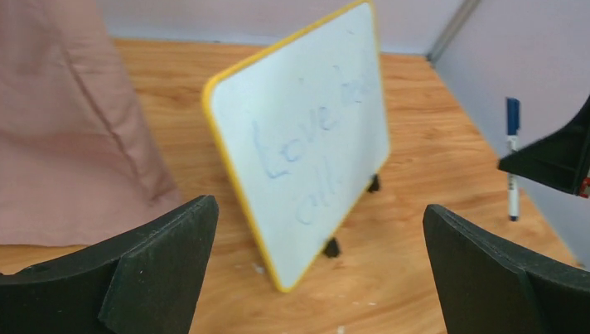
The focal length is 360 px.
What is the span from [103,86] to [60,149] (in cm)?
13.6

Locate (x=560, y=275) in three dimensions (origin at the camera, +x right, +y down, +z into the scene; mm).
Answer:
(56, 23, 70)

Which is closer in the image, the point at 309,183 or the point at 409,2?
the point at 309,183

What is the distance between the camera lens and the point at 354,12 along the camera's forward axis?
48.6 centimetres

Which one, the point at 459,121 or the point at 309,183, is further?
the point at 459,121

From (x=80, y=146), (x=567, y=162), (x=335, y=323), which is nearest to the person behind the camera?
(x=567, y=162)

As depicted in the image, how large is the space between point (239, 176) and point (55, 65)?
0.188 meters

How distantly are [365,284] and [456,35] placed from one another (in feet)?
2.536

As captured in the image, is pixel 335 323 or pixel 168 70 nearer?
pixel 335 323

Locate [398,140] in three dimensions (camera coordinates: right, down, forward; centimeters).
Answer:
(21.4, -5.5, 72.6)

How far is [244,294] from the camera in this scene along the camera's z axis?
45.8cm

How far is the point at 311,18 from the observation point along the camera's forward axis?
0.791m

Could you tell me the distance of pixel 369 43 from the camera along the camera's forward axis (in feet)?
1.749

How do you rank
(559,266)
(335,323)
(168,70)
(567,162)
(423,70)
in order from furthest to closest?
(423,70) > (168,70) > (335,323) > (567,162) > (559,266)

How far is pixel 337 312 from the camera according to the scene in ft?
1.563

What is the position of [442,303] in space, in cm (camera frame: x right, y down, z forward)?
(5.2, 4.8, 12.2)

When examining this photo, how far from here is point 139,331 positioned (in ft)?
0.300

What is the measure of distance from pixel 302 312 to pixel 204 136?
312 millimetres

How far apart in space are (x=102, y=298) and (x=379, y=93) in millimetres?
553

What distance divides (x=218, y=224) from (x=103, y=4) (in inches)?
17.33

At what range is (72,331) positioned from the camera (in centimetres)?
6.8

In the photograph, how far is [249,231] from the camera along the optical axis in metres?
0.513

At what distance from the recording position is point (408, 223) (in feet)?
1.979
